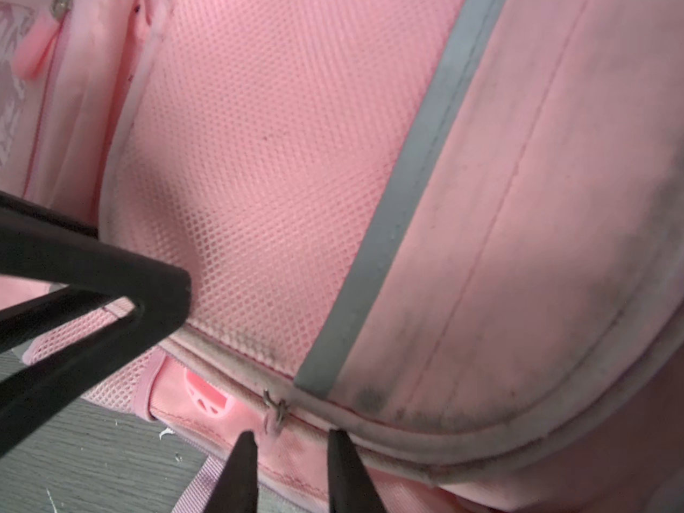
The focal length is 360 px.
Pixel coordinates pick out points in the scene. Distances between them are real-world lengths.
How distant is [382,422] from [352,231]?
4.6cm

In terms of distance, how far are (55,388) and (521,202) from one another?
0.383ft

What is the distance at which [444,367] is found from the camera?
0.09 m

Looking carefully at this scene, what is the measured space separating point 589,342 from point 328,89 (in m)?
0.08

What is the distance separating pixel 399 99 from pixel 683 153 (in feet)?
0.19

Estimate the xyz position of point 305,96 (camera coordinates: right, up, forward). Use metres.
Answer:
(-0.011, 0.042, 0.100)

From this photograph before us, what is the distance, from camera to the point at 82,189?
4.78 inches

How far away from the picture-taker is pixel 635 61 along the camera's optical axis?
3.30 inches

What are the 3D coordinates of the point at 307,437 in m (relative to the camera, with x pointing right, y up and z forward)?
(-0.010, -0.045, 0.098)

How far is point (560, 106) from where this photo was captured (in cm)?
8.7

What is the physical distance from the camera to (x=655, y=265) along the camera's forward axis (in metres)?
0.08

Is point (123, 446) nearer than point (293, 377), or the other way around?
point (293, 377)

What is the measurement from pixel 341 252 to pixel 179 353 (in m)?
0.06

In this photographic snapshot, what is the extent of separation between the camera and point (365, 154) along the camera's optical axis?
0.10 metres

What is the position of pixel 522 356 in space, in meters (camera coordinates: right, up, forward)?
(0.041, -0.021, 0.090)

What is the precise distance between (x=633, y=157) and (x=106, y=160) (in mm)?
143

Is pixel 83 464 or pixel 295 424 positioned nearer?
pixel 295 424

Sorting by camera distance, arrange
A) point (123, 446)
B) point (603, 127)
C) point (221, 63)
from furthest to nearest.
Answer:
1. point (123, 446)
2. point (221, 63)
3. point (603, 127)

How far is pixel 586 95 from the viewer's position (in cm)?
8.6

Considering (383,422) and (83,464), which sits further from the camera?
(83,464)

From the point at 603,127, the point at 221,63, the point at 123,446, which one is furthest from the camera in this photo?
the point at 123,446

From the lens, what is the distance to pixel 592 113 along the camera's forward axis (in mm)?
86

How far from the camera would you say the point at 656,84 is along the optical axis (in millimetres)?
83
